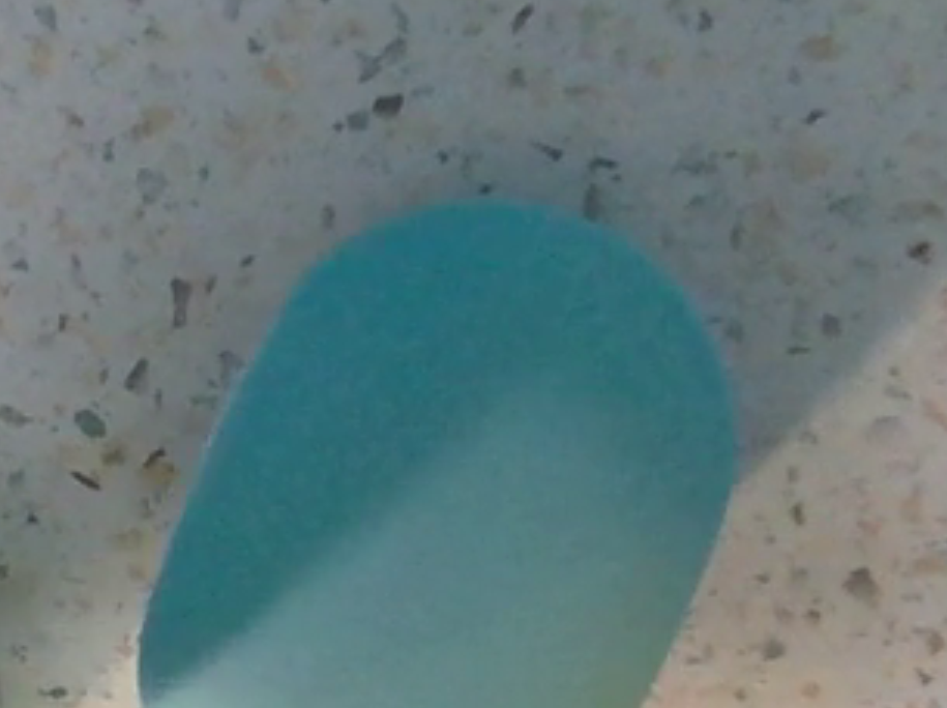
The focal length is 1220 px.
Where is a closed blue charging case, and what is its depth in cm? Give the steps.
Location: (439, 538)
Endpoints: (213, 441), (660, 664)
Size in pixels = √((660 - 213)² + (664 - 441)²) = 500 px
True size ≈ 4.1 cm
Distance from the camera = focal length · true size / size in pixels = 1220 · 4.1 / 500 = 10.0 cm
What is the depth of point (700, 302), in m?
0.117
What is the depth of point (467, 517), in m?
0.093
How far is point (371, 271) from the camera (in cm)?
9.9
